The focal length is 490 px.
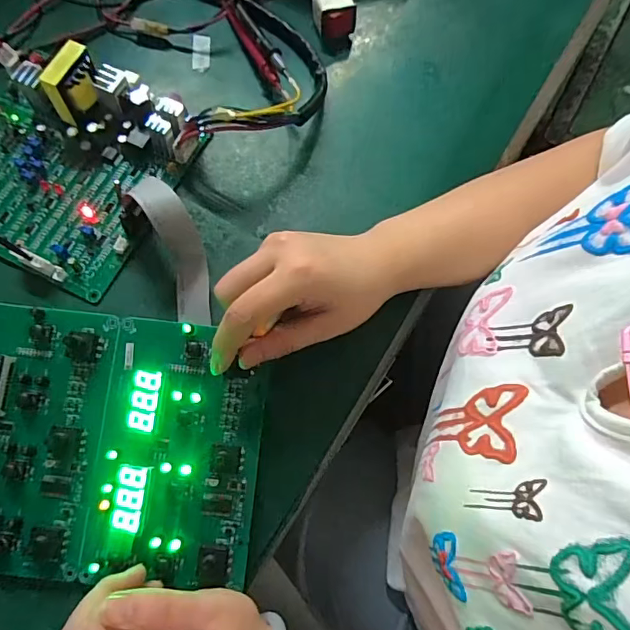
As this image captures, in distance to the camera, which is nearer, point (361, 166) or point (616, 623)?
point (616, 623)

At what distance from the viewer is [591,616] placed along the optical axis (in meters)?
0.170

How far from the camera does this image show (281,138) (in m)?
0.414

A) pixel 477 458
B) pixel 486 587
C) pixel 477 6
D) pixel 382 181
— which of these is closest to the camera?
pixel 486 587

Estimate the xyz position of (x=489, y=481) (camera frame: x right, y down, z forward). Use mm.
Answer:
(81, 78, 229)

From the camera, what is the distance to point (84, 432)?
0.983ft

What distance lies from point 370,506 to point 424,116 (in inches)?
14.13

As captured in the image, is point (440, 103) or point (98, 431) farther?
point (440, 103)

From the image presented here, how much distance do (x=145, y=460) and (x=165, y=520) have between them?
0.127ft

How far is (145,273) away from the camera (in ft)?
1.225

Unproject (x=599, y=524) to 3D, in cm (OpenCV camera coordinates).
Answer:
(10.4, 7.7, 18.2)

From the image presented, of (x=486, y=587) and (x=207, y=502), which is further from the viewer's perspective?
(x=207, y=502)

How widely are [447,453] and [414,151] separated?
10.97 inches

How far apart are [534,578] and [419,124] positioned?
1.209 feet

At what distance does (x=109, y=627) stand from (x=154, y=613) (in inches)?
0.87

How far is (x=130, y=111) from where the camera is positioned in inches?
15.36

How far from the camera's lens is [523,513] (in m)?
0.207

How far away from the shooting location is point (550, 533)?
0.194 meters

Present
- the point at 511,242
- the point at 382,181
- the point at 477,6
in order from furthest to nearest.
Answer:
the point at 477,6 → the point at 382,181 → the point at 511,242

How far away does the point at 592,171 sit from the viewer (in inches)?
14.22

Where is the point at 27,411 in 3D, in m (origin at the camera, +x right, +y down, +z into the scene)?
(-0.185, 0.062, 0.301)

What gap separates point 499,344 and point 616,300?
0.060m

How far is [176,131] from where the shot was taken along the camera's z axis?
0.385 m
